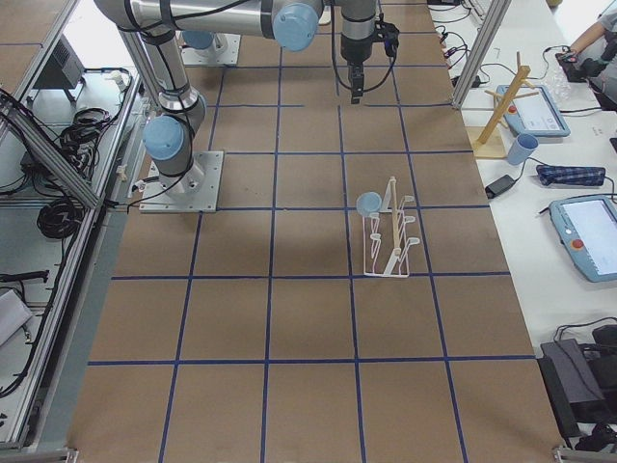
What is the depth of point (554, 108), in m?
1.460
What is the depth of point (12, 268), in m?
1.783
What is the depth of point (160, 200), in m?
1.180
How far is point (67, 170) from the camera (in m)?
1.728
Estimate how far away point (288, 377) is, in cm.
92.5
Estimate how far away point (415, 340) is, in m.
0.968
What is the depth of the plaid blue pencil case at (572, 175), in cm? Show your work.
Edge pixels: (538, 175), (605, 175)
Real size: about 24.0 cm
Size in pixels = 605 - 538 = 67 px
Focal length: about 360 px
Distance = focal length * real size / size in pixels = 360 * 24.0 / 67 = 129.0 cm
